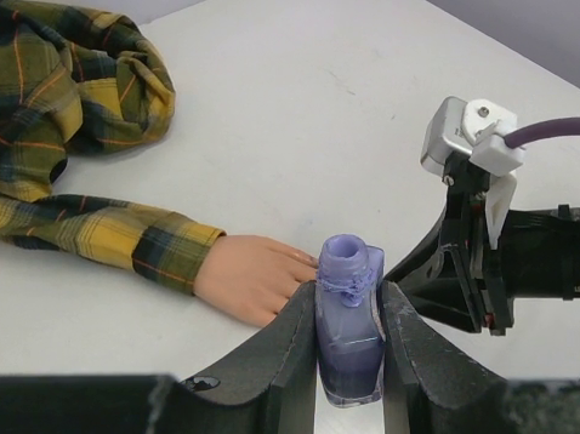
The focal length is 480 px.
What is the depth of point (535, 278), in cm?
28.6
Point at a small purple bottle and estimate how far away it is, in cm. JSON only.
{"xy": [348, 327], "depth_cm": 11.9}
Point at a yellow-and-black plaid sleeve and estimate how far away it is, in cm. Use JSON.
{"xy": [63, 79], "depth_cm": 42.2}
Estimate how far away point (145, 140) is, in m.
0.511
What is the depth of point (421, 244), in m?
0.349
